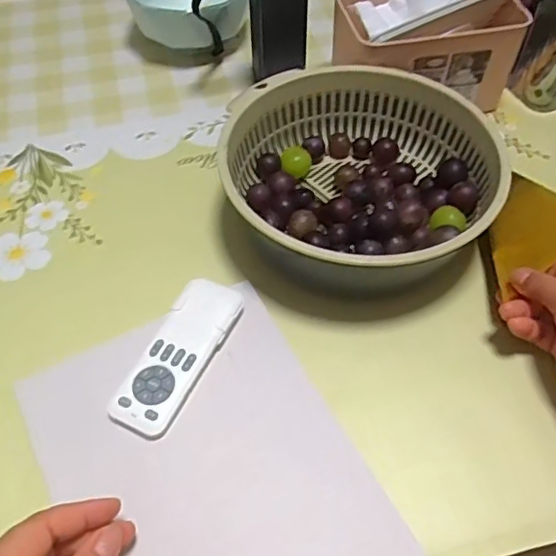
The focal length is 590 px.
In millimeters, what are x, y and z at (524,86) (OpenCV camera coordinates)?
(257, -200, 613)

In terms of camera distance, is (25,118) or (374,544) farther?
(25,118)

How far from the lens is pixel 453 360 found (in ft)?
1.494

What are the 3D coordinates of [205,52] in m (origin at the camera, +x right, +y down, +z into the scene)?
(-0.083, -0.258, 0.675)

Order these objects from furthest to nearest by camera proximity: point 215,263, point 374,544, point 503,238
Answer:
point 503,238 → point 215,263 → point 374,544

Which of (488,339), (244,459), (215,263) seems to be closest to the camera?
(244,459)

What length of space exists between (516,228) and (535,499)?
0.250 metres

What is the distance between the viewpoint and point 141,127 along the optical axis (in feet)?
2.008

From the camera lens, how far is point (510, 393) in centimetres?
43.1

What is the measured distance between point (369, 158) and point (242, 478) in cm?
32.1

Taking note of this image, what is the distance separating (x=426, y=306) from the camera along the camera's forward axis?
0.477 metres

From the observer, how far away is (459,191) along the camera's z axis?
0.492 m

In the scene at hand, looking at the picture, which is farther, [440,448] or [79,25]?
[79,25]

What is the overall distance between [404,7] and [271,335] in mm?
378

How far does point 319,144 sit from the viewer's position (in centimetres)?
55.2

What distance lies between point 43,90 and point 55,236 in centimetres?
22.7

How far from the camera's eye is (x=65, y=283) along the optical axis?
1.613 ft

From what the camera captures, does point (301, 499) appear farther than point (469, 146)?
No

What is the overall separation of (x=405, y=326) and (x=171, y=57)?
1.401ft

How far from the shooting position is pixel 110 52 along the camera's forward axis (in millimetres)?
696

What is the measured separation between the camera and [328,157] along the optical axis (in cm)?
56.8

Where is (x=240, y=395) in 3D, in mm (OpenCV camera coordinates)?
(-27, 84, 422)

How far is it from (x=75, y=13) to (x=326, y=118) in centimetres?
39.3
